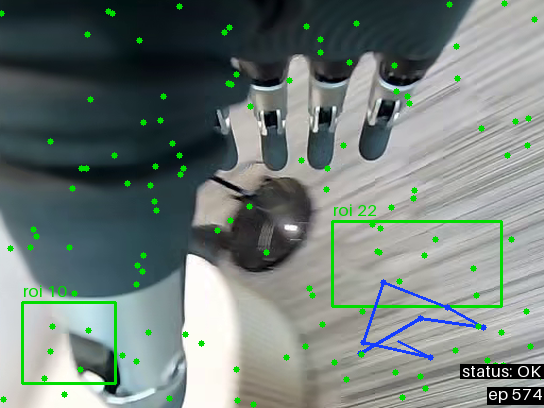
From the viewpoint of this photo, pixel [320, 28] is 6 cm away.
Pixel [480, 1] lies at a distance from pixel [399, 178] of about 67 cm.
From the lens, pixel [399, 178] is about 86 cm away.
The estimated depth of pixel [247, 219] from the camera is 106 cm.
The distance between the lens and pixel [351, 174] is 95 cm.
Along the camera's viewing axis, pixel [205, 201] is 124 cm out.
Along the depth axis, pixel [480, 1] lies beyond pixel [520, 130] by 32 cm.
